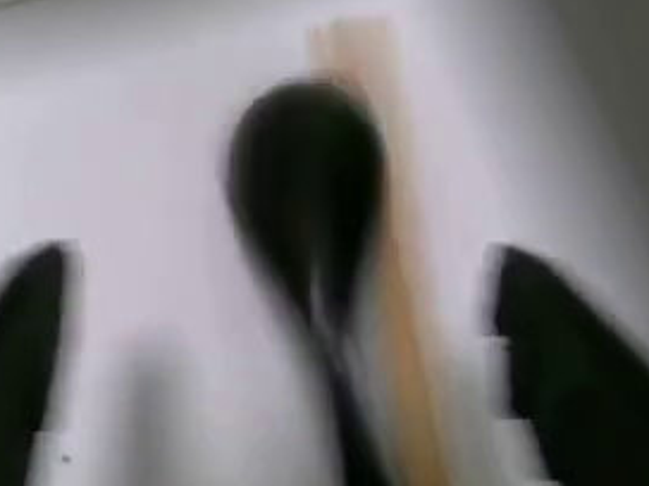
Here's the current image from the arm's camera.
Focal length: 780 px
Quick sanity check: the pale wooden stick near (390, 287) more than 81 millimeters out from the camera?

yes

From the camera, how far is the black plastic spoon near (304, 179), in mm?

175

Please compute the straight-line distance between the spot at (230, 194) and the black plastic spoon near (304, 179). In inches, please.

0.9

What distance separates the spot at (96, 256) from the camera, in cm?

19.0

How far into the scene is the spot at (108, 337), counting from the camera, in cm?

18.5

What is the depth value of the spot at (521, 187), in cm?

21.3

